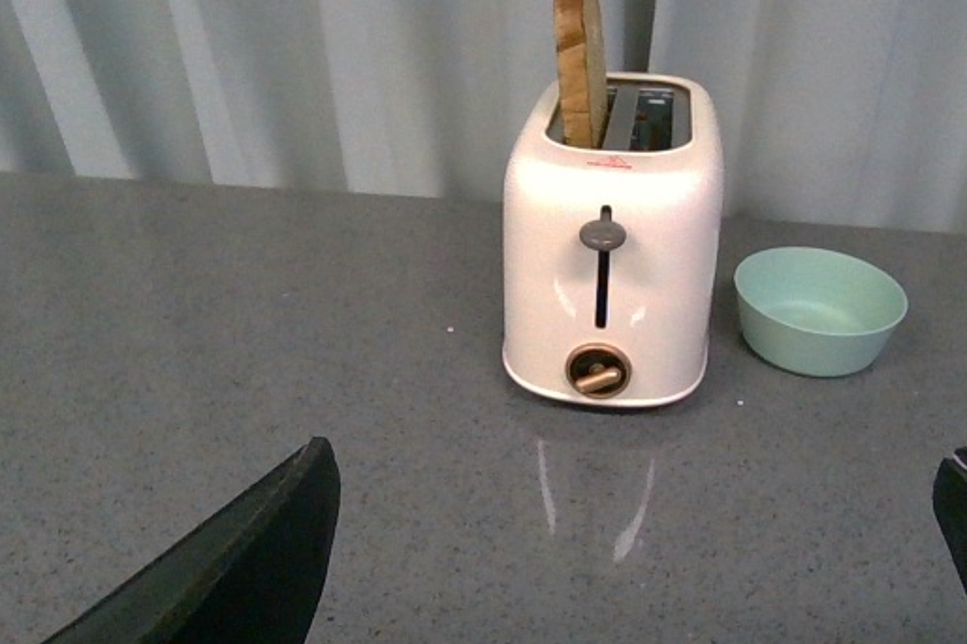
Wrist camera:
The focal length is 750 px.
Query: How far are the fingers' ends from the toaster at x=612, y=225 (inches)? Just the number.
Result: 11.4
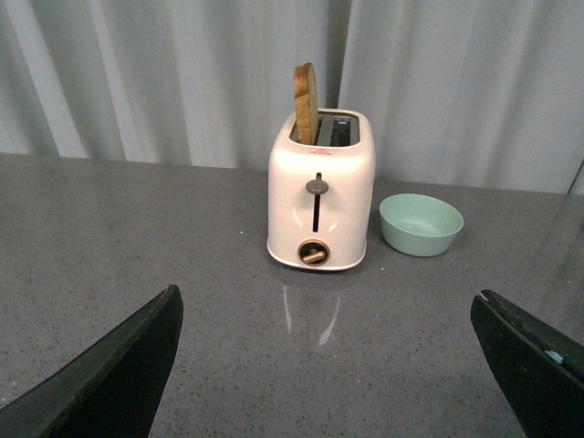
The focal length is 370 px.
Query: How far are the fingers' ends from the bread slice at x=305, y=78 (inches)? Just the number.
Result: 15.0
